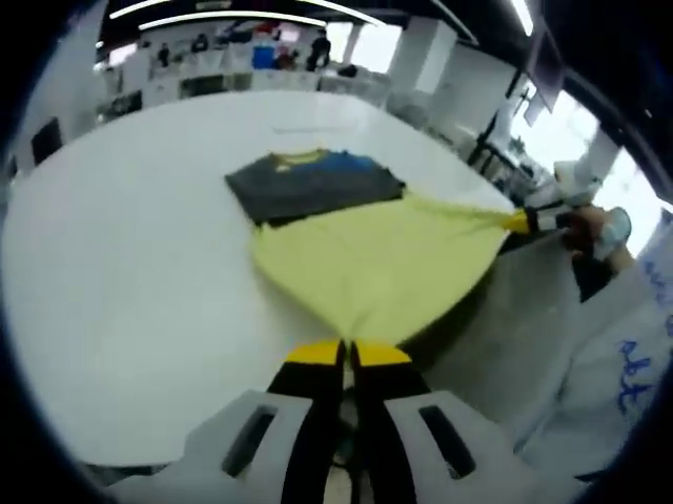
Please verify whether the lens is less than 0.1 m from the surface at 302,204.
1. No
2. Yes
1.
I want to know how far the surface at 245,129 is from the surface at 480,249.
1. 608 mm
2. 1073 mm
1.
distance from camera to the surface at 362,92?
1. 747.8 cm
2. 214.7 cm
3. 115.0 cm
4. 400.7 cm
2.
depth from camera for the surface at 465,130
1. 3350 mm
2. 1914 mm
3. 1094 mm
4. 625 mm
2.
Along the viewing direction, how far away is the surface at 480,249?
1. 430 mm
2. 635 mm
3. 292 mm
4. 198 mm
3.
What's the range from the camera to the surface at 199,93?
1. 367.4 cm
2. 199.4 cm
2.
